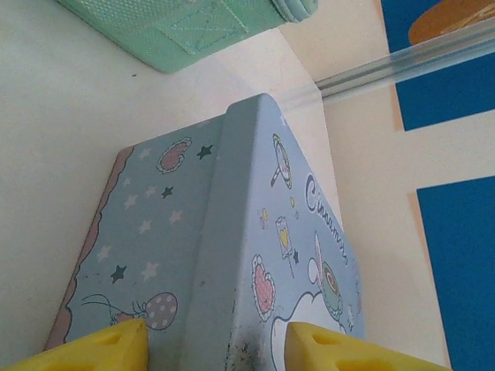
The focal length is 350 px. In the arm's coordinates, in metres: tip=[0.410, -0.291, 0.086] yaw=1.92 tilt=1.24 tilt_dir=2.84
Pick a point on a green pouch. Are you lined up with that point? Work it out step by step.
Green pouch: at (194, 26)
Spot straight below the gripper: (218, 340)
Offset right in the picture ≈ 0.011 m (as if seen from straight overhead; perspective puts the point's pixel left of the landing spot)
Offset up in the picture ≈ 0.142 m
Picture right, in the arm's axes = (cos(yaw), sin(yaw)) = (cos(1.92), sin(1.92)) = (-0.342, 0.940)
Picture up, in the arm's axes = (-sin(yaw), cos(yaw)) = (-0.940, -0.342)
Move = offset right × picture right + offset up × picture up = 0.011 × (-0.342, 0.940) + 0.142 × (-0.940, -0.342) = (-0.137, -0.038) m
Goal = tip + move = (0.410, -0.291) + (-0.137, -0.038) = (0.273, -0.329) m
Distance to move = √((-0.137)² + (-0.038)²) = 0.142 m
Lined up (within 0.02 m)? 0.142 ≥ 0.02, so no
